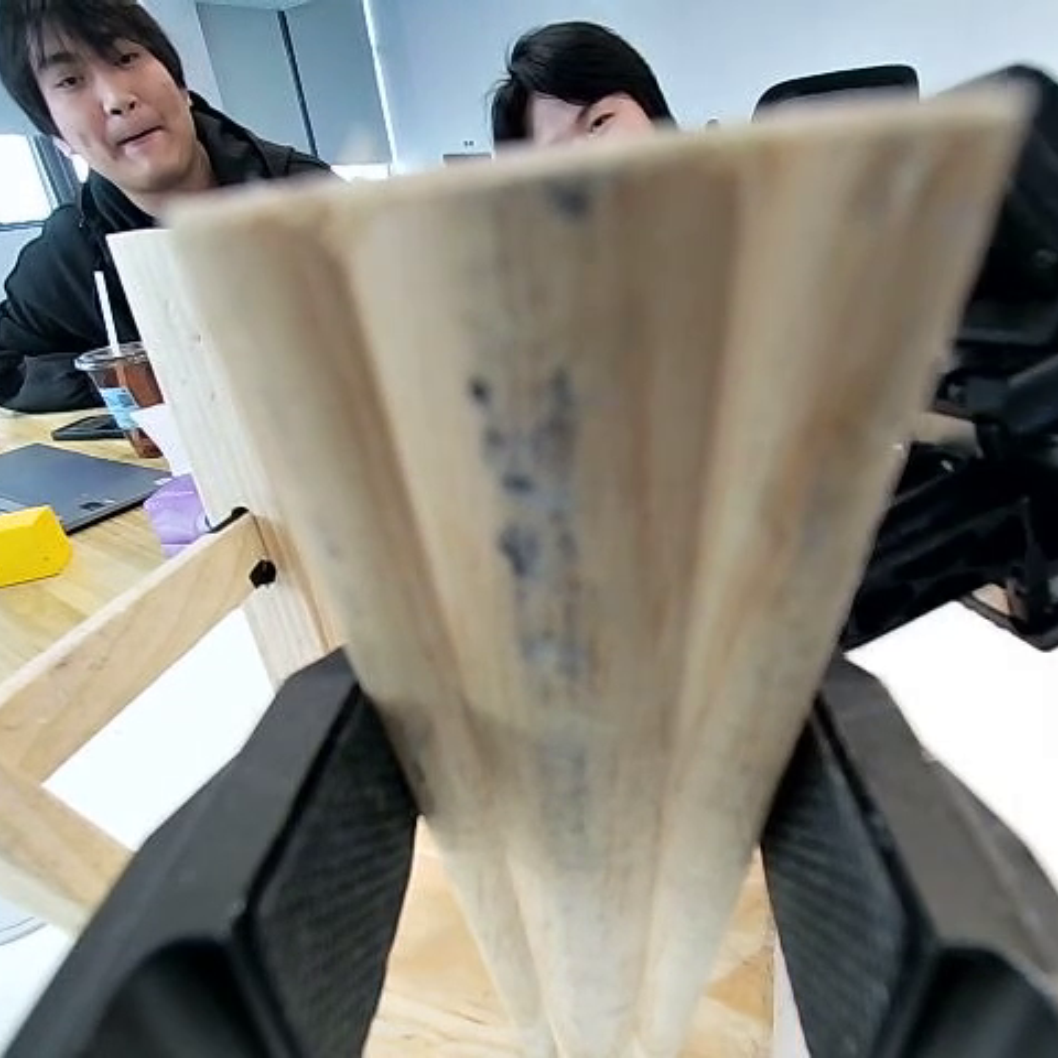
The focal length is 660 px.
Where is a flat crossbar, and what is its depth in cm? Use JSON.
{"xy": [109, 638], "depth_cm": 16.9}
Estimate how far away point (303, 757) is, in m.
0.063
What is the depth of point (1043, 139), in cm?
10.2
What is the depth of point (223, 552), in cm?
19.0
